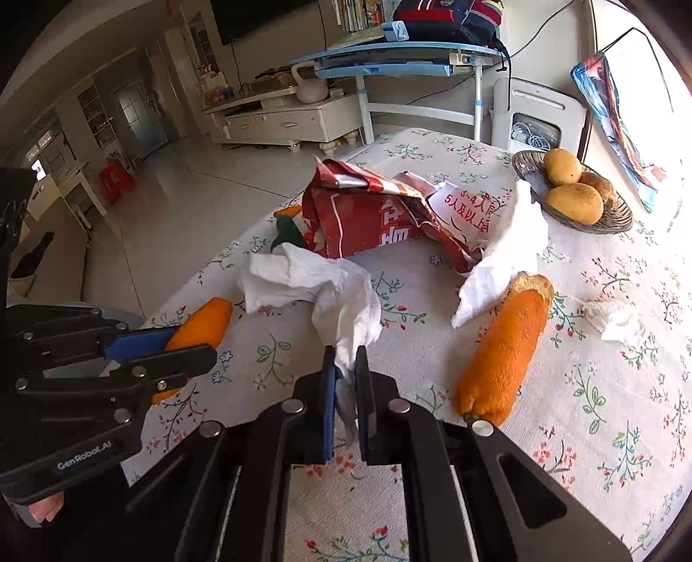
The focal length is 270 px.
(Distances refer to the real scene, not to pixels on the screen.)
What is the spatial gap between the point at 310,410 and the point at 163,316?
0.169 m

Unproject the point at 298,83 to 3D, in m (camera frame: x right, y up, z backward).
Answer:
(-0.242, 1.053, -1.033)

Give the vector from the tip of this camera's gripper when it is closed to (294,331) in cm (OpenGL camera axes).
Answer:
(-3.2, 1.2, -2.6)

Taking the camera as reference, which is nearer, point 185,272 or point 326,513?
point 326,513

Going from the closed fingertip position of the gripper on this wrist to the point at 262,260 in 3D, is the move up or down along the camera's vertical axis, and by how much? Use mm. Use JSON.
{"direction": "up", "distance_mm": 54}

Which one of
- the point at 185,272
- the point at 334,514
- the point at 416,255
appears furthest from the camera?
the point at 185,272

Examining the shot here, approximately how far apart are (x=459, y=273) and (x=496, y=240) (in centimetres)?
3.4

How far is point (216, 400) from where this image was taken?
5.19 inches

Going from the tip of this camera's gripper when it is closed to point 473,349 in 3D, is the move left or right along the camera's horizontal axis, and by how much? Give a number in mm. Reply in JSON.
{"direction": "right", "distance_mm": 67}

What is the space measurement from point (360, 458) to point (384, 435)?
0.158 ft

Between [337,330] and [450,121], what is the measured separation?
1.270m

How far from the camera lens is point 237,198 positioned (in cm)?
120.6

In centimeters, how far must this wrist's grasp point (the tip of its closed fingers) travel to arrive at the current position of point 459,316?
6.6

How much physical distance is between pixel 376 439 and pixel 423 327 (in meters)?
0.084

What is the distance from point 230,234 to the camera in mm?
1014

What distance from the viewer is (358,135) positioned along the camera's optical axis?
132.4cm

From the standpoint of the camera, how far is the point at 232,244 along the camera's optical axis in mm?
218

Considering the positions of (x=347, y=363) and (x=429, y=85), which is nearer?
(x=347, y=363)

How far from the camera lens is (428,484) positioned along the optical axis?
4.6 centimetres

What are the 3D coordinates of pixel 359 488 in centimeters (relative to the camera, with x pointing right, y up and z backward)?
(0.6, -9.0, -9.6)

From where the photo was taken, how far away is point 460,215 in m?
0.165

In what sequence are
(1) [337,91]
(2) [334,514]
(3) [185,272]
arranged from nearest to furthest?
(2) [334,514] < (3) [185,272] < (1) [337,91]

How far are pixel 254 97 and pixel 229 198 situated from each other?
0.745 m

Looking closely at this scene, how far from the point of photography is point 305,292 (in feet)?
0.504

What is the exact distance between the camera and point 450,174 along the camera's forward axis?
9.36 inches

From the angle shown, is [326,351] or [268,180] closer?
[326,351]

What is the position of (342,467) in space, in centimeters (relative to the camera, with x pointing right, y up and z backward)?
(-0.2, -8.2, -10.4)
